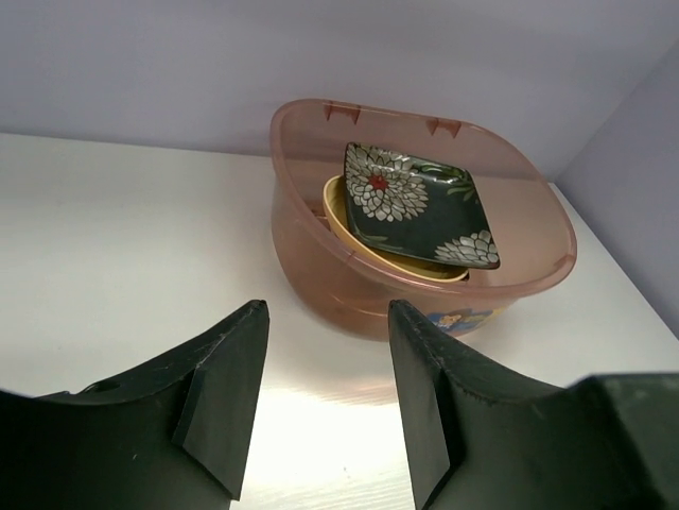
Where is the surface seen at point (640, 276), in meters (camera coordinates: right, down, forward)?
(0.583, 0.031, 0.804)

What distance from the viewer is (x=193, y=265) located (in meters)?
0.523

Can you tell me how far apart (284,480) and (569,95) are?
0.816 metres

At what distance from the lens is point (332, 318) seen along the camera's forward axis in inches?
20.77

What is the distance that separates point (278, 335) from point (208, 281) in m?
0.111

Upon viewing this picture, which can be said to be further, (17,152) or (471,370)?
(17,152)

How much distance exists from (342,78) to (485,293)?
0.408 m

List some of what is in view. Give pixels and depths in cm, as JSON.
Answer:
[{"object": "bin", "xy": [318, 266], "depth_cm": 46.6}]

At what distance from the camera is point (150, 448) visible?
0.202ft

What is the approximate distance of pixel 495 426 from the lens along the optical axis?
49 mm

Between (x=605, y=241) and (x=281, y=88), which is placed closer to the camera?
(x=281, y=88)

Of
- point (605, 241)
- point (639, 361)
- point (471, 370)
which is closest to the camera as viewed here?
point (471, 370)

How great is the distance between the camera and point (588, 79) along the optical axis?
0.765m

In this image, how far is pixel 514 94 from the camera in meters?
0.749

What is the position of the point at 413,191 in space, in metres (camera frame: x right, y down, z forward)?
(0.094, -0.092, 0.554)

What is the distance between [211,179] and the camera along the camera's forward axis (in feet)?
2.075

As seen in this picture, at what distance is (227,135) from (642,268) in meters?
0.814

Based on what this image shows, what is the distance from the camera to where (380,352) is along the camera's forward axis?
1.726 ft
